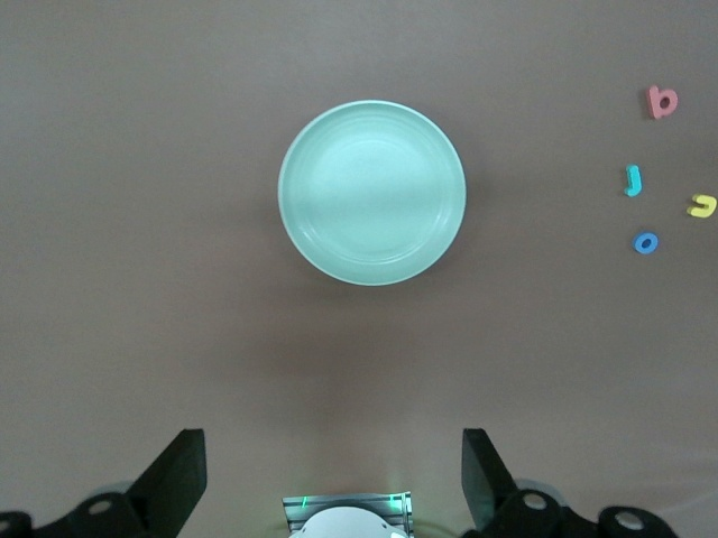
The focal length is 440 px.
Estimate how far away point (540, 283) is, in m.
0.519
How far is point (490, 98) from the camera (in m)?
0.446
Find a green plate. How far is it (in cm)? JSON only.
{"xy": [373, 184], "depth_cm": 47.5}
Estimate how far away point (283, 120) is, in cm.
45.7
